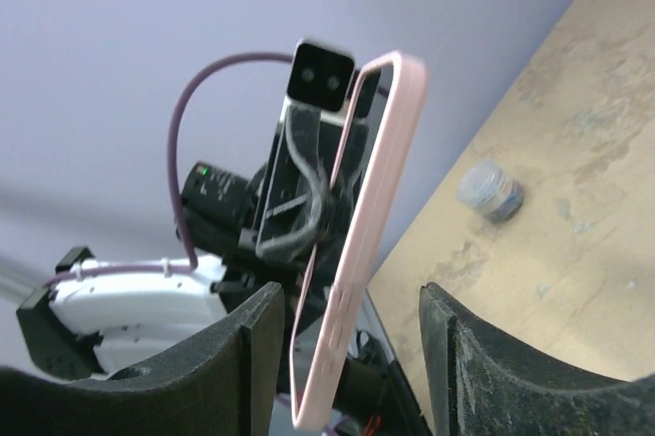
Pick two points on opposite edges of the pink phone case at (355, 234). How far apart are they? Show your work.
Actual span ≈ 14.5 cm
Opposite edges: (308, 430), (399, 52)
Span in the image = sqrt((399 - 308)^2 + (430 - 52)^2) = 389 px
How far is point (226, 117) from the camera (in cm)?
65.5
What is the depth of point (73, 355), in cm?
44.2
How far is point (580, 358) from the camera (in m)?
0.339
